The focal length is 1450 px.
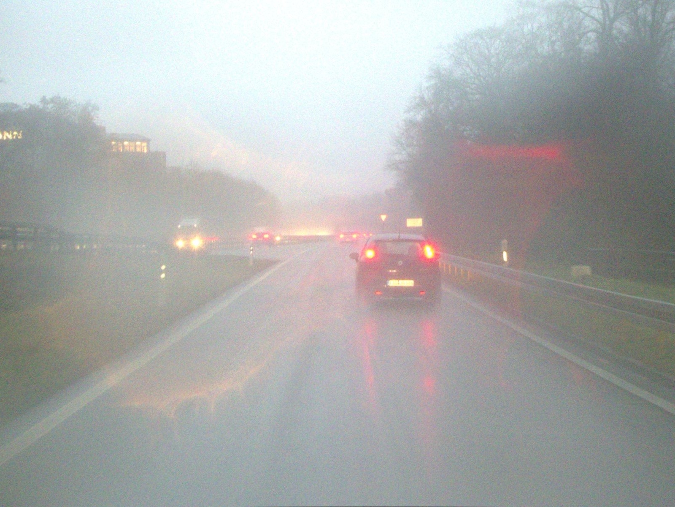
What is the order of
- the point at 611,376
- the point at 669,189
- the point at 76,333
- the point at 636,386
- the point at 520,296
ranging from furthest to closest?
the point at 669,189 → the point at 520,296 → the point at 76,333 → the point at 611,376 → the point at 636,386

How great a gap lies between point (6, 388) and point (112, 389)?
3.54 ft

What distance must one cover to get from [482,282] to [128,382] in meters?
16.5

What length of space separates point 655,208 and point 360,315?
1741cm

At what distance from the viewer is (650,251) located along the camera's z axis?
135 feet

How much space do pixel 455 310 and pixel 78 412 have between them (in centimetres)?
1596

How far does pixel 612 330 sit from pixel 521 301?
9795 mm

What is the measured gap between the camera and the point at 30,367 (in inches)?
628

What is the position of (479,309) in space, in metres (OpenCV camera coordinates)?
(2.69, 1.06, 27.28)

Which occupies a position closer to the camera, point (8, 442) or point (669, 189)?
point (8, 442)

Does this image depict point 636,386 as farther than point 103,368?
No

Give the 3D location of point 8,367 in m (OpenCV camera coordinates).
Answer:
(-3.59, 1.24, 15.85)

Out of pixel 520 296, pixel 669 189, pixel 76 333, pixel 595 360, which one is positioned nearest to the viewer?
pixel 595 360

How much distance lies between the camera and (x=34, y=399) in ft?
43.2

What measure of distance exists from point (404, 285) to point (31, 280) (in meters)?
10.1

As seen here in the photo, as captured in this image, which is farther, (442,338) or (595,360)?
(442,338)

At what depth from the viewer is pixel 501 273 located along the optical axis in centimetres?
2989

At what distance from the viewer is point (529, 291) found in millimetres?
30058

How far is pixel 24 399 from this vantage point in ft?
43.4

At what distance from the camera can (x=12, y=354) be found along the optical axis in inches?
688

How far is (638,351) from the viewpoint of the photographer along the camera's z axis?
677 inches

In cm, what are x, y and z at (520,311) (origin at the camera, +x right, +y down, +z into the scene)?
(380, 119, 2996)

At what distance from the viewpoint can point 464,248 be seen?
30.1 meters
